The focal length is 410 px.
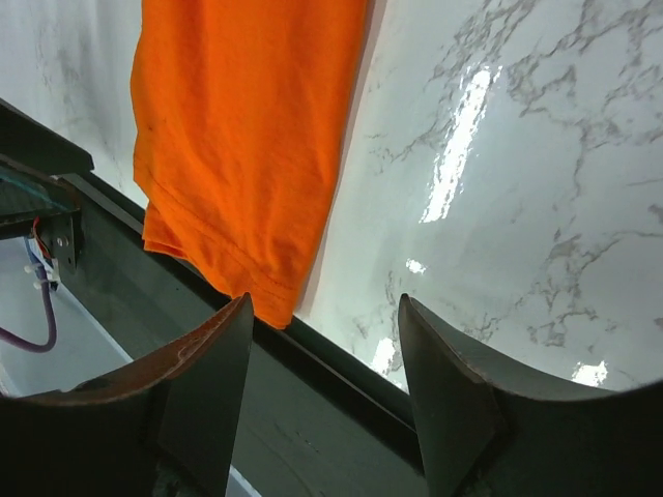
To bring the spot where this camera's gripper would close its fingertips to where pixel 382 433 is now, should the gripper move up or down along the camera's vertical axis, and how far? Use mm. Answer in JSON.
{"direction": "down", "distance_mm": 72}

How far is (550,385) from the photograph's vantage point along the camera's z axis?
0.226 ft

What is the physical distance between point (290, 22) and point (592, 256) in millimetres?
145

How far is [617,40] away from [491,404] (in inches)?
4.36

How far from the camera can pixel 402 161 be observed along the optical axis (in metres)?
0.161

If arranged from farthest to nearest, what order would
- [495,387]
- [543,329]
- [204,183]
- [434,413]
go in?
[204,183] → [543,329] → [434,413] → [495,387]

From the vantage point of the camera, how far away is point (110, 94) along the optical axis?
28.8 cm

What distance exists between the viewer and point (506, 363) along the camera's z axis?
8.5 cm

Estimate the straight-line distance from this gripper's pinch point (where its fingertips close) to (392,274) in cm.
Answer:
4.2

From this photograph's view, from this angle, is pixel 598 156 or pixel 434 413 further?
pixel 598 156

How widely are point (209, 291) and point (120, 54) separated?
6.65 inches

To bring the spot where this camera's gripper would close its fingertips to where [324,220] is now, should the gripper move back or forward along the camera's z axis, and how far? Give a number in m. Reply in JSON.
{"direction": "forward", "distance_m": 0.040}

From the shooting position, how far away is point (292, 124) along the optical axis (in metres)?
0.182

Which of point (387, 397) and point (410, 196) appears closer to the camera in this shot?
point (410, 196)

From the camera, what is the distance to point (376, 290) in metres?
0.184

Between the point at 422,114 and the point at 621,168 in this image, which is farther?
the point at 422,114

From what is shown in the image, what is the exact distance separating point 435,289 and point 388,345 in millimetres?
39

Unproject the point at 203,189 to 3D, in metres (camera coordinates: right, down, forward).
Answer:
(-0.071, -0.033, 0.227)

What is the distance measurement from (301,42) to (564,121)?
10.5 cm

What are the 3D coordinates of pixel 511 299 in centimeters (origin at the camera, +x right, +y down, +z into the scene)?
(6.7, 1.8, 14.8)

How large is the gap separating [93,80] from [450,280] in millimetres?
296

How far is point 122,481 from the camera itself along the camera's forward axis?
0.060m

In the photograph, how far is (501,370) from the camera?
0.080 meters

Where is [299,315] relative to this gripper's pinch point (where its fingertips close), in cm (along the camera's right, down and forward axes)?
(-1.4, 1.5, 7.0)

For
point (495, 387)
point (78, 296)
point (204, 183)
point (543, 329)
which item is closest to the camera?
point (495, 387)

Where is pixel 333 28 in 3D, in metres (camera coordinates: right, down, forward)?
(0.001, -0.086, 0.157)

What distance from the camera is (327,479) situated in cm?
23.4
